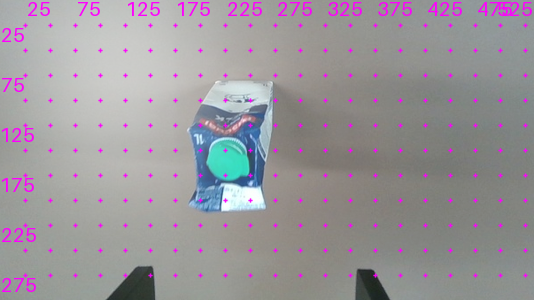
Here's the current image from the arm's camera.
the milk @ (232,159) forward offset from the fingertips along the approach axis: 4.5 inches
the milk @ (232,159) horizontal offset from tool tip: 1.1 inches to the left
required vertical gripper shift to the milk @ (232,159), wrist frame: 1.6 inches up
